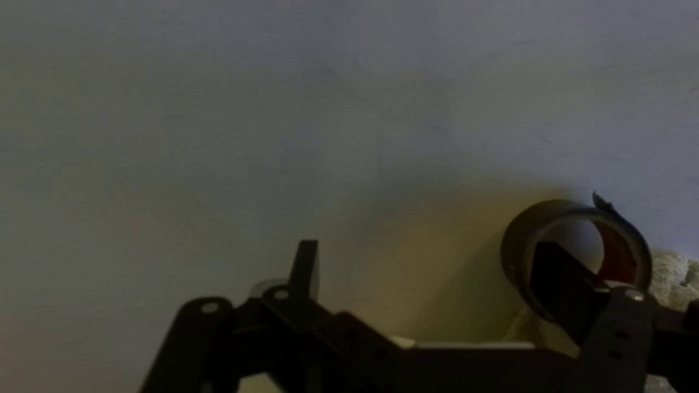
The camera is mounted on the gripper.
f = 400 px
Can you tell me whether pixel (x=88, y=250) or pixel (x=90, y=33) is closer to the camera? pixel (x=90, y=33)
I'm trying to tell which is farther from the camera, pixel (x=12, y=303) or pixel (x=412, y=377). pixel (x=12, y=303)
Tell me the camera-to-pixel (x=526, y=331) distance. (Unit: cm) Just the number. 18.2
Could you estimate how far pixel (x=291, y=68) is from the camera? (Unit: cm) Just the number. 16.3
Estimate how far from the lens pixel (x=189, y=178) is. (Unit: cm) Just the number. 17.6
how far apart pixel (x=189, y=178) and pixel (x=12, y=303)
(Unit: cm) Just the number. 11.1
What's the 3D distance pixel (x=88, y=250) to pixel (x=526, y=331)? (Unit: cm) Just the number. 20.5
